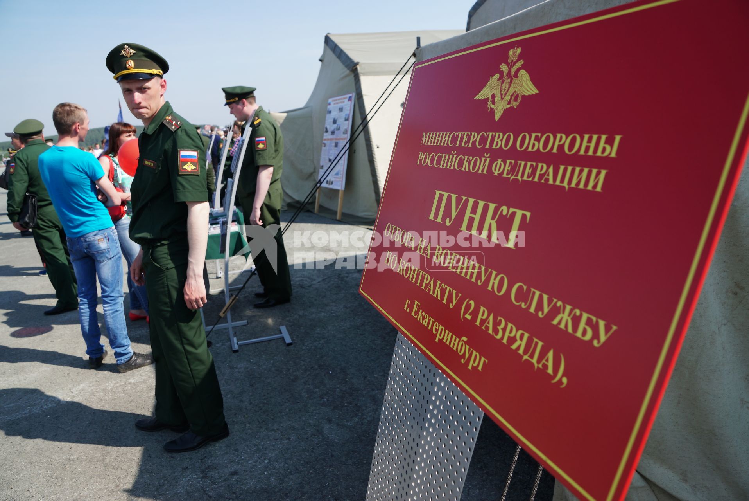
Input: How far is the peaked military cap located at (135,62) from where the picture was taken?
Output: 2.12 metres.
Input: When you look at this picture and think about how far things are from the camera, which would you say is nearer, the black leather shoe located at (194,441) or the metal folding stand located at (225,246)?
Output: The black leather shoe.
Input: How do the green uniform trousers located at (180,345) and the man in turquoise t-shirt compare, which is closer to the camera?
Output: The green uniform trousers.
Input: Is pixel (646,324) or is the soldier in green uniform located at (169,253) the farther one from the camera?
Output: The soldier in green uniform located at (169,253).
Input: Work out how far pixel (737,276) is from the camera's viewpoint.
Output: 1.62 metres.
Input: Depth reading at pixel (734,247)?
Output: 1.61 metres.
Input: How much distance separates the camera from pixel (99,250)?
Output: 3.03 metres.
